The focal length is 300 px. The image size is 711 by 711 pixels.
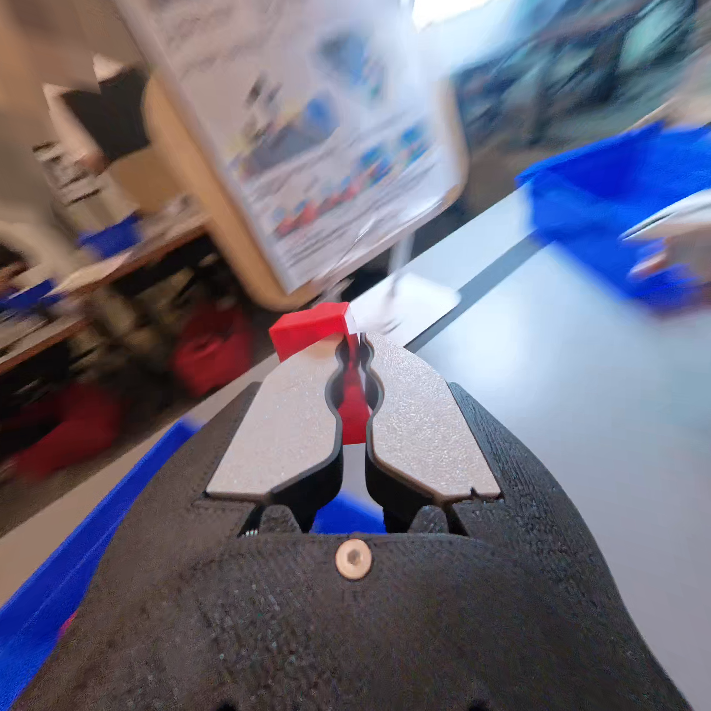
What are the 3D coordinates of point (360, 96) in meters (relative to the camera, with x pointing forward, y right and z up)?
(0.332, 0.006, 0.288)

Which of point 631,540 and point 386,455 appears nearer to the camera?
point 386,455

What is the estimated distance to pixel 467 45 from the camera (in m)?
0.519

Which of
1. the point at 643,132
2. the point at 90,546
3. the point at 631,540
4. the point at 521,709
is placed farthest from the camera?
the point at 643,132

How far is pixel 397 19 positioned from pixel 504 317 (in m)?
0.381

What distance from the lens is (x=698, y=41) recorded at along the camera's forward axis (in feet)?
9.723

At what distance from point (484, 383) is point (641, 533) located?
0.617 feet

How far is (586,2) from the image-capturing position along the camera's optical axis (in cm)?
292.7

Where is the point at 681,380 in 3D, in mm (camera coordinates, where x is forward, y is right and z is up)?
(318, 348, -27)

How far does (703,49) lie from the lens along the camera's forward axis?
2.211 ft

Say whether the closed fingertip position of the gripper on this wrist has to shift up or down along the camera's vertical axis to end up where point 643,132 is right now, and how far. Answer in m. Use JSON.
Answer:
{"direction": "up", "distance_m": 0.370}

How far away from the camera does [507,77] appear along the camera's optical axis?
3.028 m

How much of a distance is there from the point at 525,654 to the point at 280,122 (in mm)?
392

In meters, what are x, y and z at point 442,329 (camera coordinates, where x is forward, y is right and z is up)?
(0.467, 0.137, 0.041)

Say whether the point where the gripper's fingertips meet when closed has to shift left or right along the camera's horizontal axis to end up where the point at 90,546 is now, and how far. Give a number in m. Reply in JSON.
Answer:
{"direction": "left", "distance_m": 0.249}

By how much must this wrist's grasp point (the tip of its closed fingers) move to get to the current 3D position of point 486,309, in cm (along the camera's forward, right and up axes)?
(32.6, 20.7, 6.5)

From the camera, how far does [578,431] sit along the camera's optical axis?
0.311 m

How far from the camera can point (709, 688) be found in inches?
7.37

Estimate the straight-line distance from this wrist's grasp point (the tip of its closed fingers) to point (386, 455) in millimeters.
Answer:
80

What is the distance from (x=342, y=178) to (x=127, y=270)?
4.148 ft

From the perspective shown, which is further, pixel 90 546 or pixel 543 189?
pixel 543 189

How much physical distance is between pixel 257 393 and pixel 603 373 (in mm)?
410

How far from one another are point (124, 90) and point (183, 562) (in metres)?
1.582

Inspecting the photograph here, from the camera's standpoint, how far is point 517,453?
7.3cm

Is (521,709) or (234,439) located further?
(234,439)

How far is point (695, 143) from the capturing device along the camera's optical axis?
17.55 inches

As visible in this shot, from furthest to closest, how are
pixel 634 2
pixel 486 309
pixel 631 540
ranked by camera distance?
pixel 634 2, pixel 486 309, pixel 631 540
